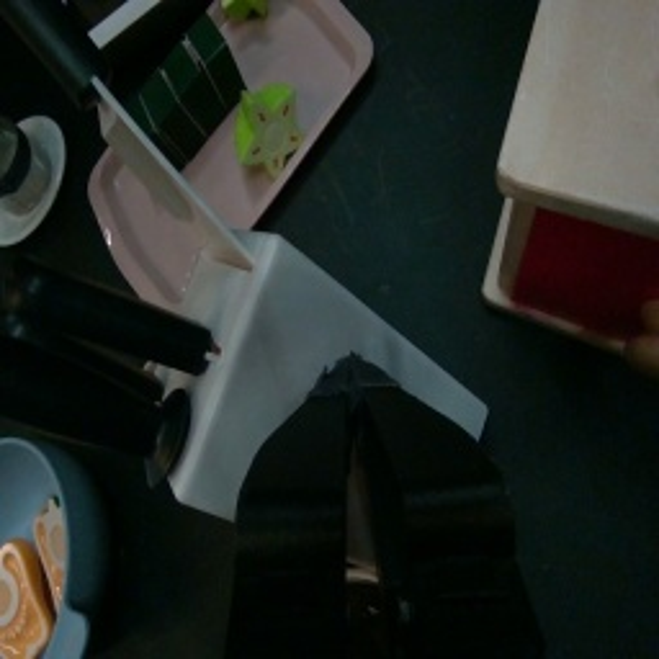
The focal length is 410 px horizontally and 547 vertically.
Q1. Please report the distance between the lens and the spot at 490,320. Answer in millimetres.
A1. approx. 221 millimetres

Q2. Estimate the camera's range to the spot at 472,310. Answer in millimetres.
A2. approx. 224 millimetres

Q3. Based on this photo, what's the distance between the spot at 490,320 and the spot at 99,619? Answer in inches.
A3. approx. 10 inches

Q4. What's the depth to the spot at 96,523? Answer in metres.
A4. approx. 0.24 metres

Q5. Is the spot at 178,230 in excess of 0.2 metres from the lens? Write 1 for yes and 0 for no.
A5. 1

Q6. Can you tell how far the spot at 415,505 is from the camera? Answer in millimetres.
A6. approx. 73 millimetres

